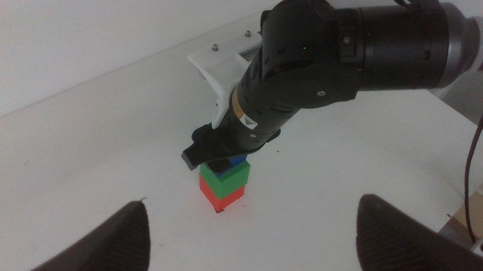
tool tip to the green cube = 341 millimetres
